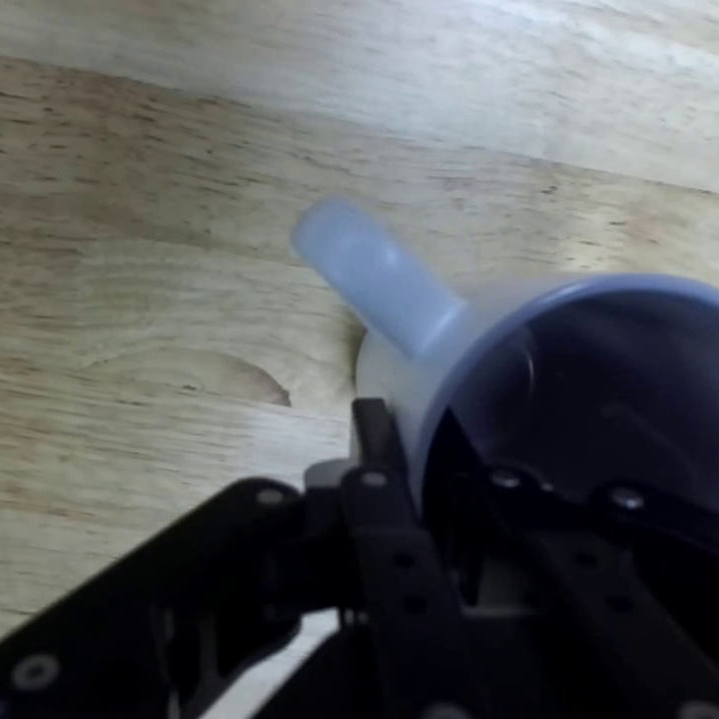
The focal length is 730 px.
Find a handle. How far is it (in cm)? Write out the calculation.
Location: (380, 278)
Endpoints: (346, 302), (400, 245)
Apparent size = sqrt((400 - 346)^2 + (302 - 245)^2) = 79 px
Actual size ≈ 1.9 cm
Distance from the camera = focal length * actual size / apparent size = 730 * 1.9 / 79 = 17.6 cm
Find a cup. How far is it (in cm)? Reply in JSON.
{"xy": [607, 375], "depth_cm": 20.9}
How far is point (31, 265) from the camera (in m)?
0.260
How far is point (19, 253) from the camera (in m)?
0.259
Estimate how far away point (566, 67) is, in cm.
24.8
